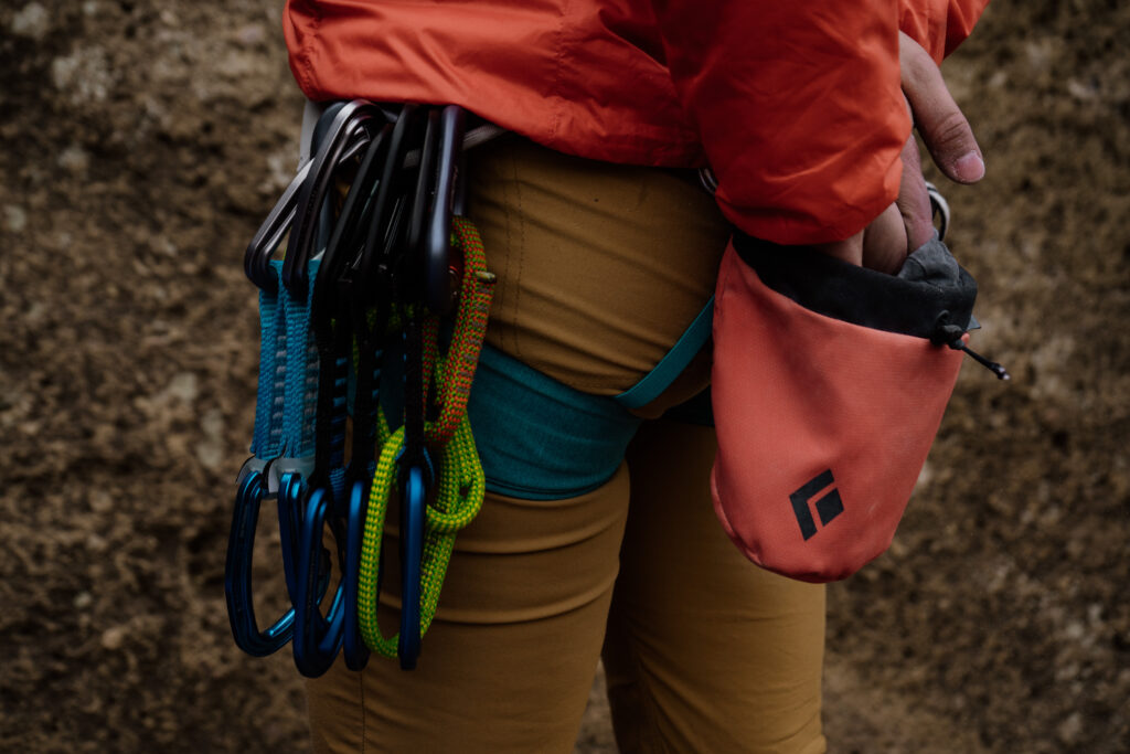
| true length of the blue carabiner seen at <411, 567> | 10 centimetres |
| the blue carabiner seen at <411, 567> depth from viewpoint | 55 centimetres |
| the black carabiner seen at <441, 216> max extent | 10 centimetres |
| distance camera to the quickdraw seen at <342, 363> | 57 centimetres |
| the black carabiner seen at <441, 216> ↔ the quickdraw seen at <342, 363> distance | 9 centimetres |
